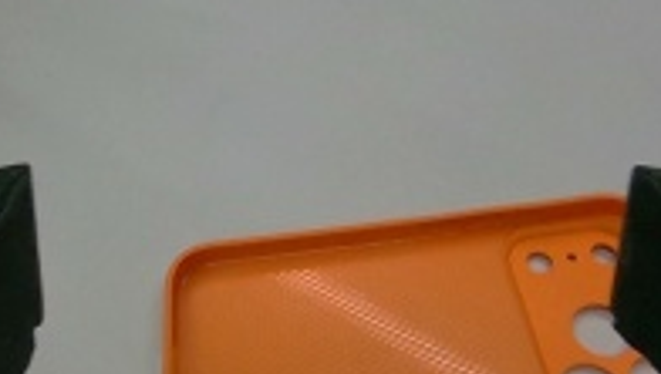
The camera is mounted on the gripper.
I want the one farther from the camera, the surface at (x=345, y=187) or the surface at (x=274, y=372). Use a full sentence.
From the camera's viewpoint, the farther of the surface at (x=345, y=187) and the surface at (x=274, y=372) is the surface at (x=345, y=187).
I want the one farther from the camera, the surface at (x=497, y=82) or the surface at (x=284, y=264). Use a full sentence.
From the camera's viewpoint, the farther of the surface at (x=497, y=82) and the surface at (x=284, y=264) is the surface at (x=497, y=82).
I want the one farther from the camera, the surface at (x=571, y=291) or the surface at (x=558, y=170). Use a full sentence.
From the camera's viewpoint, the farther of the surface at (x=571, y=291) and the surface at (x=558, y=170) is the surface at (x=558, y=170).
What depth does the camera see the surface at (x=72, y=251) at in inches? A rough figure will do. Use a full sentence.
The surface at (x=72, y=251) is at a depth of 10 in.
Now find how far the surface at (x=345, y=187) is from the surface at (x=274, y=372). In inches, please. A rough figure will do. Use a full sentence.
The straight-line distance between the surface at (x=274, y=372) and the surface at (x=345, y=187) is 3 in.
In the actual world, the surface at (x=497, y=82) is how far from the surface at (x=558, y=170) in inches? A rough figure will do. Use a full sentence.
A string stretched from the surface at (x=497, y=82) to the surface at (x=558, y=170) would measure 2 in.
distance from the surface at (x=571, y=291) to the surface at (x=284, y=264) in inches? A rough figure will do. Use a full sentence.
The segment joining the surface at (x=571, y=291) and the surface at (x=284, y=264) has a length of 3 in.
